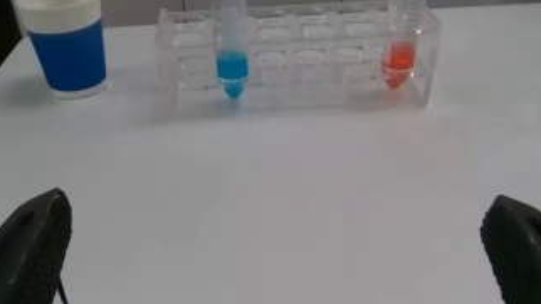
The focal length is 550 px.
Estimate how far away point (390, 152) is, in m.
0.435
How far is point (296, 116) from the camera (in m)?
0.485
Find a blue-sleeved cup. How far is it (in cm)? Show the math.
Position in the image: (76, 37)
Edge pixels: (32, 42), (102, 37)
Apparent size = √((102 − 32)² + (42 − 37)²) = 70 px
Physical size ≈ 6.5 cm
Distance = focal length × physical size / apparent size = 550 × 6.5 / 70 = 51.1 cm
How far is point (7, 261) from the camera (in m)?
0.092
